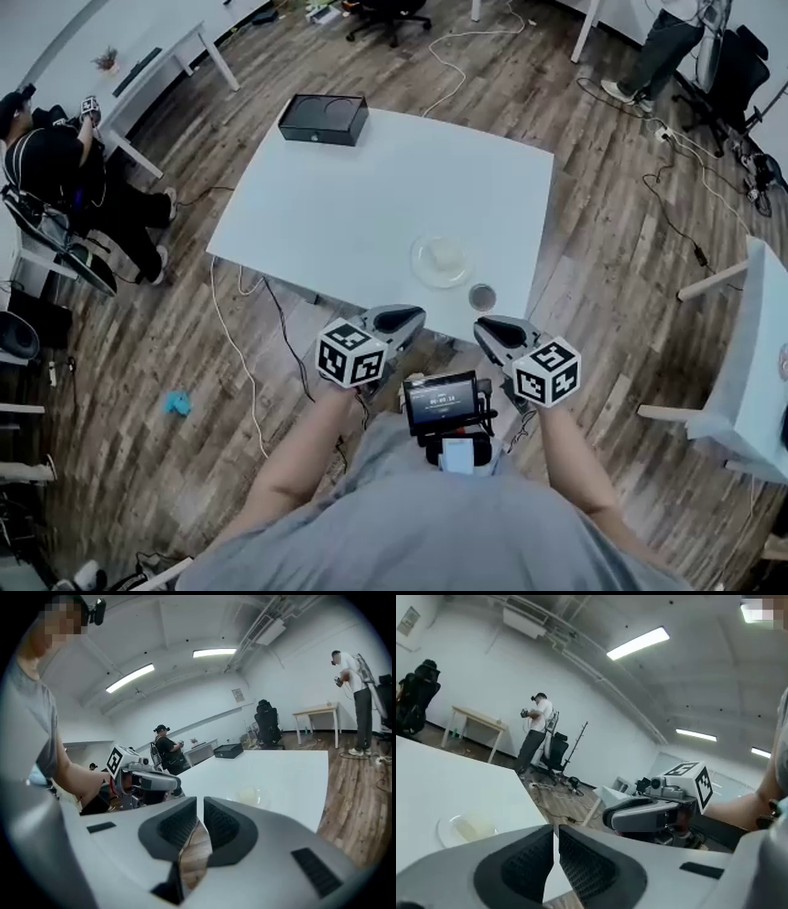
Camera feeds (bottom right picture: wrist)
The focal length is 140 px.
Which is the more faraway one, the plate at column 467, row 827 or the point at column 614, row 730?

the point at column 614, row 730

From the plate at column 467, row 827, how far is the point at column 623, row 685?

around 4.02 metres

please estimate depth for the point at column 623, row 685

around 3.56 metres

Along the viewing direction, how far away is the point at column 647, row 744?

around 5.31 metres

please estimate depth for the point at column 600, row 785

around 4.61 metres

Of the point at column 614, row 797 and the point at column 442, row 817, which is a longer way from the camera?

the point at column 614, row 797

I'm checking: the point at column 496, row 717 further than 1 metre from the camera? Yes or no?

yes

